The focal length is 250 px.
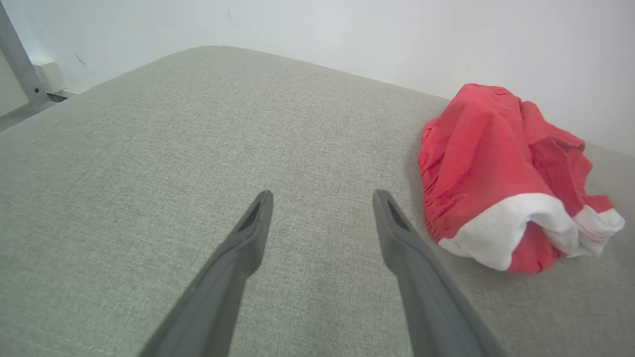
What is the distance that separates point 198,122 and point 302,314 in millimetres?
200

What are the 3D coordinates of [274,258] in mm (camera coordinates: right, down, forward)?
(-29, 53, 163)

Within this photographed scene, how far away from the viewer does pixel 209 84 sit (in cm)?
30.6

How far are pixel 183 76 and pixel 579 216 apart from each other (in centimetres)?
40.7

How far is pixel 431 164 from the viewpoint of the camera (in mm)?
216

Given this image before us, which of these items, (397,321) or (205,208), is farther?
(205,208)

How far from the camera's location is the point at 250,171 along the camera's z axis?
0.684 feet

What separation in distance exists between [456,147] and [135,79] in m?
0.355

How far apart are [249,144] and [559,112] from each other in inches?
29.15

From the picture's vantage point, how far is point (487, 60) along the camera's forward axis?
21.28 inches

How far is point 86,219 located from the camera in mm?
163

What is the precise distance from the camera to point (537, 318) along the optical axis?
0.159 metres

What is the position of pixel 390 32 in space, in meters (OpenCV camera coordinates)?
(0.156, -0.314, 0.538)

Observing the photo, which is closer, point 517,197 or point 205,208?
point 517,197

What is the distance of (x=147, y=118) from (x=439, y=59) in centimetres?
57.5

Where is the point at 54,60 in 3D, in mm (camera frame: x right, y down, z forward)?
(-734, -332, 666)

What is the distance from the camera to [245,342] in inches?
5.22

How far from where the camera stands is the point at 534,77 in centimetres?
54.3

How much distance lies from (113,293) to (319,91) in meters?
0.294

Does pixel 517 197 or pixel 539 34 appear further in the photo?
pixel 539 34

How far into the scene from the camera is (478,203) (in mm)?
144

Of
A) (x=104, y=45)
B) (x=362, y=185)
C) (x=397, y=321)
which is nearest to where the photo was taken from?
(x=397, y=321)

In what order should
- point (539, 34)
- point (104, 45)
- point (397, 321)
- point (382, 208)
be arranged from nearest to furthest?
point (382, 208), point (397, 321), point (539, 34), point (104, 45)
